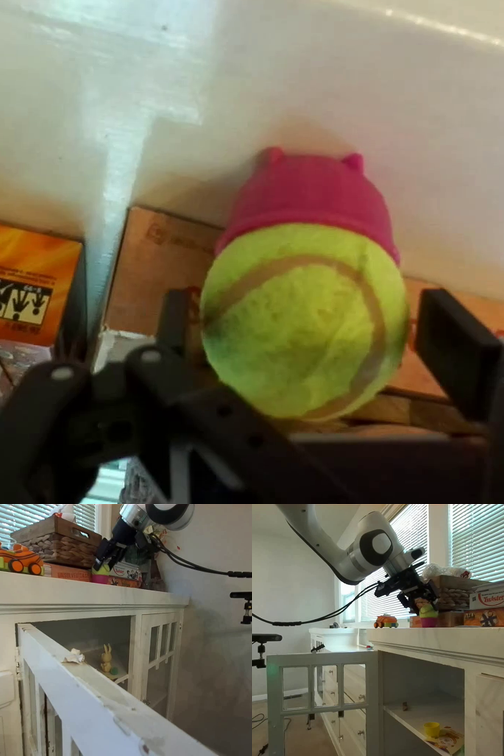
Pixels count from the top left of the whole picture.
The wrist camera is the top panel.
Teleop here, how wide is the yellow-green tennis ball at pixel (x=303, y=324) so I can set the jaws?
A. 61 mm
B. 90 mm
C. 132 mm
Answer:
A
